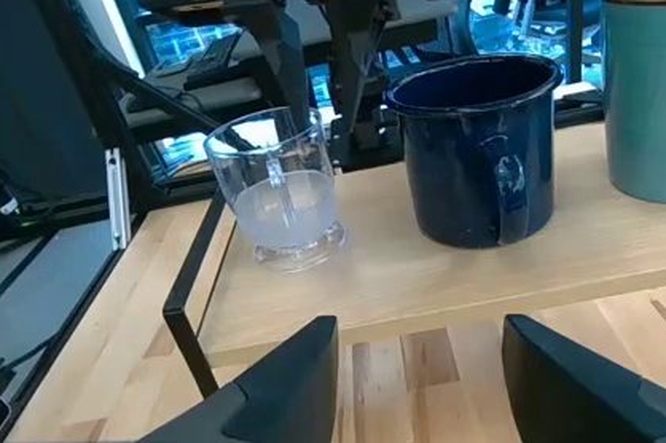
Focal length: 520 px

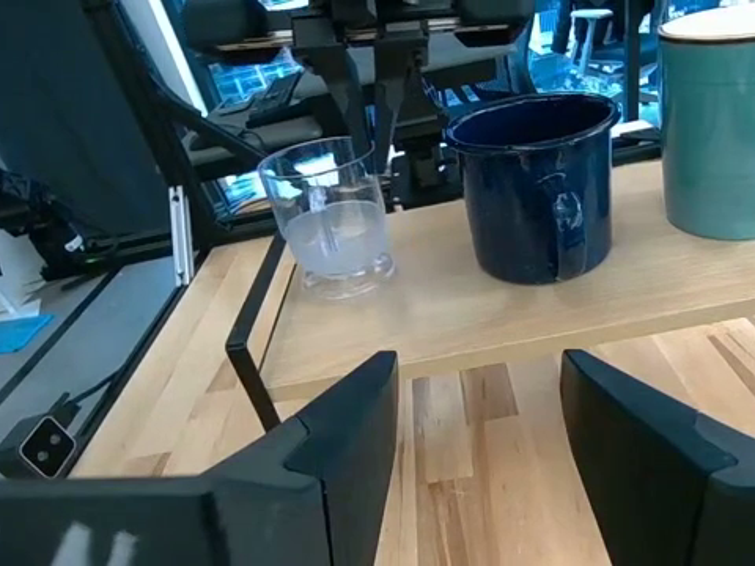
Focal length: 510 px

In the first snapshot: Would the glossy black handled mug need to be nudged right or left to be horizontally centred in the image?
Left
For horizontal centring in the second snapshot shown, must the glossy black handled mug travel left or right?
Left
